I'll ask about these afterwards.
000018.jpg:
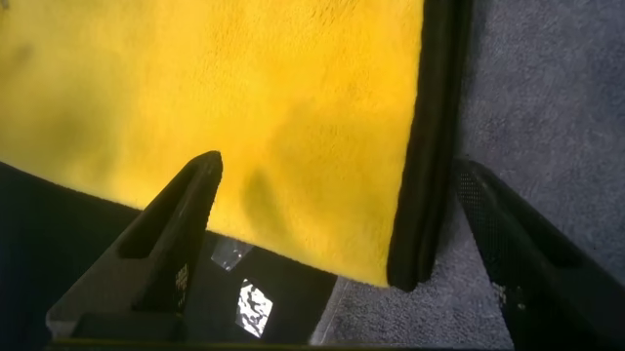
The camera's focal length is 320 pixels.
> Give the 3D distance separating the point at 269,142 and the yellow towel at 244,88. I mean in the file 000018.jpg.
3.0 centimeters.
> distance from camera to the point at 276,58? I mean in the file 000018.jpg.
14.4 centimeters.
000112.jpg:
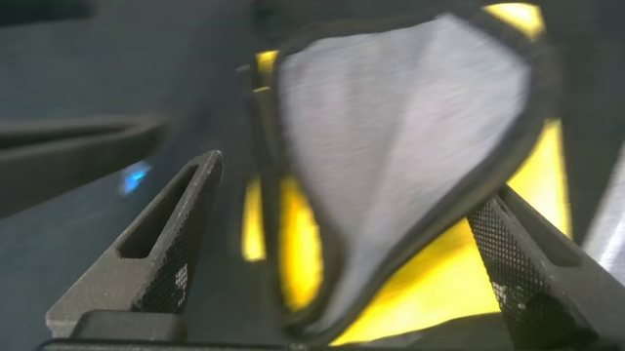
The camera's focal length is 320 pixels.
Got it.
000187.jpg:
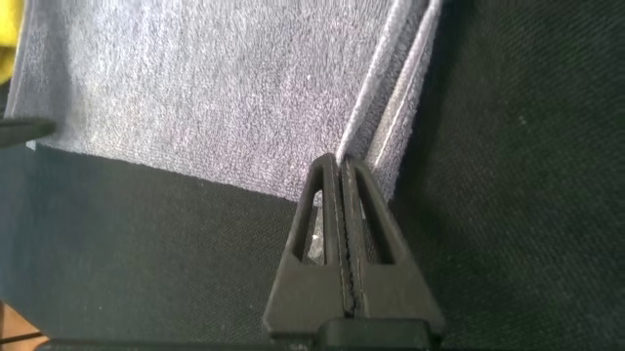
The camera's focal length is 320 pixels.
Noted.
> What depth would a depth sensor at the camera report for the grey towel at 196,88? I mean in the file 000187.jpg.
18.5 centimeters.
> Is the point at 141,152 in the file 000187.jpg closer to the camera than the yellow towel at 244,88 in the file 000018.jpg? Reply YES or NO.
NO.
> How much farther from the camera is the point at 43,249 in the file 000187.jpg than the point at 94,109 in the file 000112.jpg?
3.8 centimeters.
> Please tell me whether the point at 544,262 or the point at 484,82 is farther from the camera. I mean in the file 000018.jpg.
The point at 484,82.
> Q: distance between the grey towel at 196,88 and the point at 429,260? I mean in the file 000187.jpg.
15.5 centimeters.
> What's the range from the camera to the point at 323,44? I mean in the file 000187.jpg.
14.6 centimeters.
